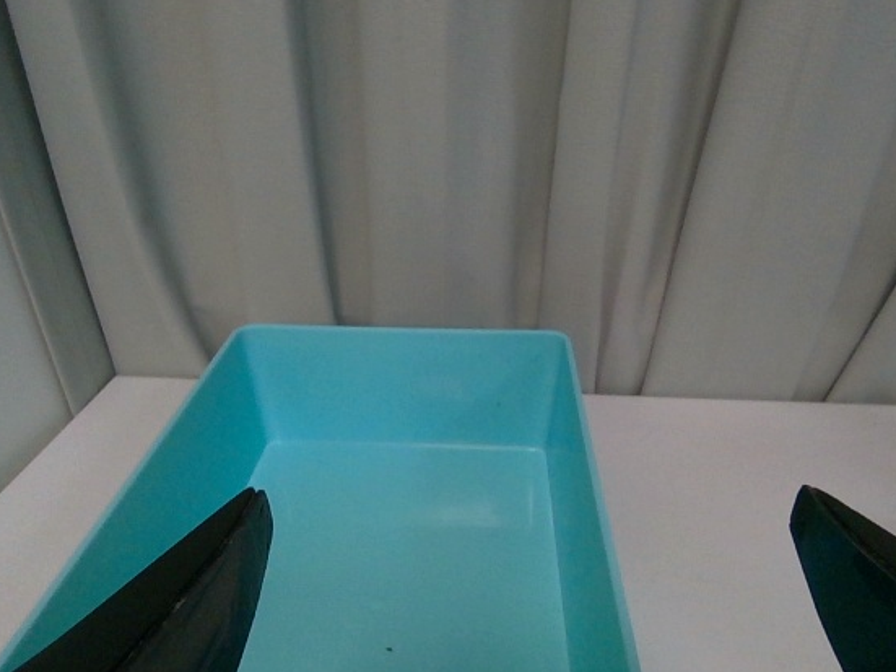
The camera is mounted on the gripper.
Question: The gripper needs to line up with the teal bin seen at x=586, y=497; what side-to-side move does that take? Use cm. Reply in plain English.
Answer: Compared with the fingertips, the teal bin seen at x=586, y=497 sits off to the side by 5.5 centimetres right.

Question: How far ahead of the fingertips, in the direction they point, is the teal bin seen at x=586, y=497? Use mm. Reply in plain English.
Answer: Looking down the gripper's axis, the fingertips are behind the teal bin seen at x=586, y=497 by 175 millimetres.

